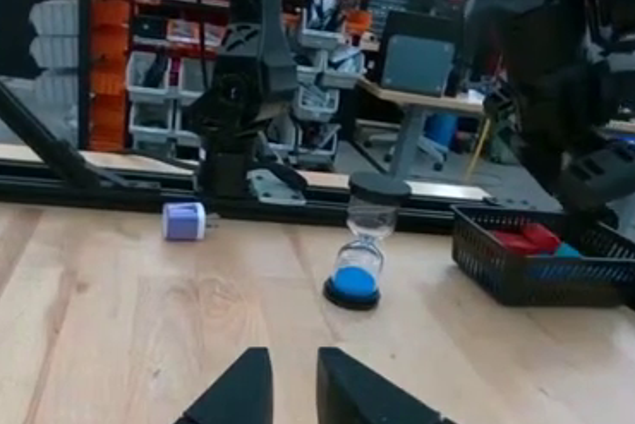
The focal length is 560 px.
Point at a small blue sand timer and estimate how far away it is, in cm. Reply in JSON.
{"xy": [361, 256], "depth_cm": 43.6}
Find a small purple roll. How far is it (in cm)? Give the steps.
Position in the image: (184, 220)
Opposite edges: (162, 221), (205, 221)
Size in the image = 205 - 162 = 43 px
True size ≈ 3.8 cm
Distance = focal length × true size / size in the image = 560 × 3.8 / 43 = 49.5 cm
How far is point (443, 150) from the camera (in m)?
3.999
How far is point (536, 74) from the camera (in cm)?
40.3
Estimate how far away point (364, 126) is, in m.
3.804
